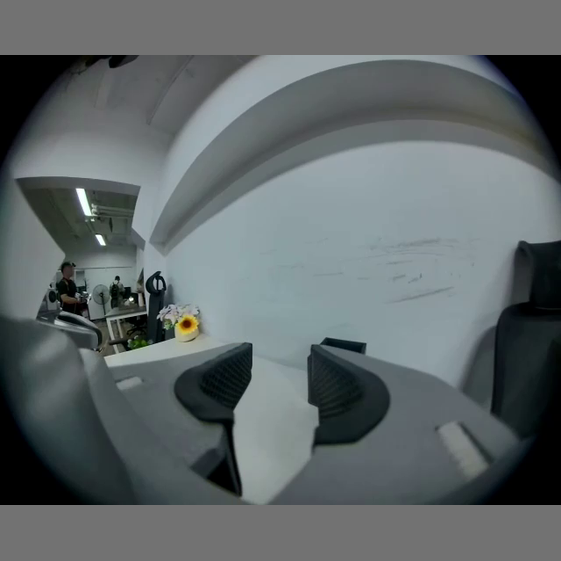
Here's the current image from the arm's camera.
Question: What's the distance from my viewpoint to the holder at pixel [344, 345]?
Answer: 23.9 centimetres

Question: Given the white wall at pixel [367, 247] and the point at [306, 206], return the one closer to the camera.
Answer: The white wall at pixel [367, 247]

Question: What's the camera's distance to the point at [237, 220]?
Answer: 44.3 centimetres

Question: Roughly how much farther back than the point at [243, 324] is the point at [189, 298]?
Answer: 25.6 centimetres

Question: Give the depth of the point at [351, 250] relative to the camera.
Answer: 26.3 centimetres

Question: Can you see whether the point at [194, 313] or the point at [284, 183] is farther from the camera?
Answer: The point at [194, 313]

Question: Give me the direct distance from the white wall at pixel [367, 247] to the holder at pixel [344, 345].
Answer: 20.7 centimetres

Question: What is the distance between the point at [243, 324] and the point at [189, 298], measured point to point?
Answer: 49.6 centimetres

